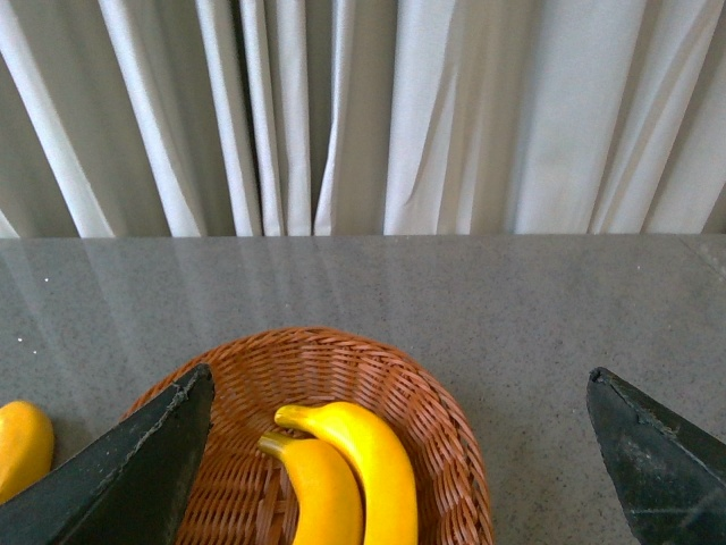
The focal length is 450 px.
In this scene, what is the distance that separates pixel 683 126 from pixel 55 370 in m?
0.750

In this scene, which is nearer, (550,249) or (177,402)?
(177,402)

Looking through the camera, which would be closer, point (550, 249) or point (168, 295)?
point (168, 295)

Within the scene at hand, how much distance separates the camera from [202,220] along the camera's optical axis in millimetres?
663

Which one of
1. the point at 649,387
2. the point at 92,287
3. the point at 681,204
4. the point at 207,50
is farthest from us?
the point at 681,204

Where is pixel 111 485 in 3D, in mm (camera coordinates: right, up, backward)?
(-36, -30, -65)

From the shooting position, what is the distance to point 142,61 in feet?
1.718

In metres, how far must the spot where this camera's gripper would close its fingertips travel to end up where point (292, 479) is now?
0.226

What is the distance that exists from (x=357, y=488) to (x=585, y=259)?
450 mm

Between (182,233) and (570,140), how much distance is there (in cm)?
54.3

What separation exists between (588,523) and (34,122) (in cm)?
72.3

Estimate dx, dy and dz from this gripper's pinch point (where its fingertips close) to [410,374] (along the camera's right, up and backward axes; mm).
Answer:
(26, -48, -233)

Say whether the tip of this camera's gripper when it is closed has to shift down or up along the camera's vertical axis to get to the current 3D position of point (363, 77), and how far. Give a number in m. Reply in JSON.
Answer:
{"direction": "up", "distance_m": 0.263}

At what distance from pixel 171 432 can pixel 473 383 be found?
1.190 feet

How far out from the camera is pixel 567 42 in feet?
1.616

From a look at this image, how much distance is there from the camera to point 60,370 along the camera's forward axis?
1.420 ft

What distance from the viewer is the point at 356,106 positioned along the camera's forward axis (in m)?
0.561

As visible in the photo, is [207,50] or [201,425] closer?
[201,425]

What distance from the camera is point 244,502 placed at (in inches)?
12.14

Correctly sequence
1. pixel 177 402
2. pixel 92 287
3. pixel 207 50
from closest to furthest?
pixel 177 402 < pixel 207 50 < pixel 92 287

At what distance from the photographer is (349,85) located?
21.35 inches

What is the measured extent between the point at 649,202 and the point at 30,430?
2.364 ft

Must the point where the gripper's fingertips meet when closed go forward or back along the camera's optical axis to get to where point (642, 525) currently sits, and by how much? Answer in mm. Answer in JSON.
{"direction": "back", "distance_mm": 17}

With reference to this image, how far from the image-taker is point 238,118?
566 mm

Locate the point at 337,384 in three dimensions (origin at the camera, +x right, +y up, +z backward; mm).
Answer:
(-21, -87, -369)

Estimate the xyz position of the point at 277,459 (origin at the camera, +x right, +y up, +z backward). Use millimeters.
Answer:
(-64, -135, -335)

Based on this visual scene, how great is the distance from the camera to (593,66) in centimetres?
49.6
